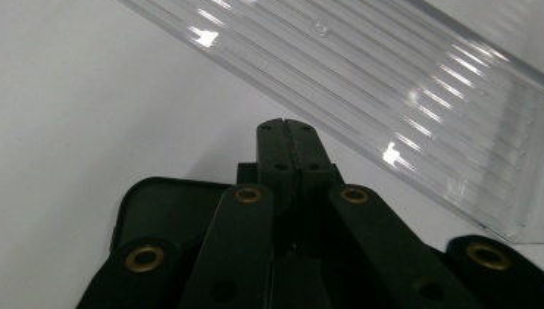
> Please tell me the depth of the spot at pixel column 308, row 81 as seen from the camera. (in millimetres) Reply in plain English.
The camera is separated from the spot at pixel column 308, row 81 by 148 millimetres.
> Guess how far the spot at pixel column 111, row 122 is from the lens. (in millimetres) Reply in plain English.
The distance from the camera to the spot at pixel column 111, row 122 is 125 millimetres.
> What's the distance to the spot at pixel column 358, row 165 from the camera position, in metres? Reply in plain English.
The range from the camera to the spot at pixel column 358, row 165 is 0.141 metres.
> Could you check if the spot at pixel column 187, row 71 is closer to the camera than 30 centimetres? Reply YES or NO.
YES.
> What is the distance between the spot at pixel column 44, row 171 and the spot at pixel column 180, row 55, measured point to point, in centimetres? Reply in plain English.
The straight-line distance between the spot at pixel column 44, row 171 and the spot at pixel column 180, row 55 is 7.1 centimetres.
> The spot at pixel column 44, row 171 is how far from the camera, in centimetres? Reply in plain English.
From where the picture was taken, the spot at pixel column 44, row 171 is about 11.5 centimetres away.
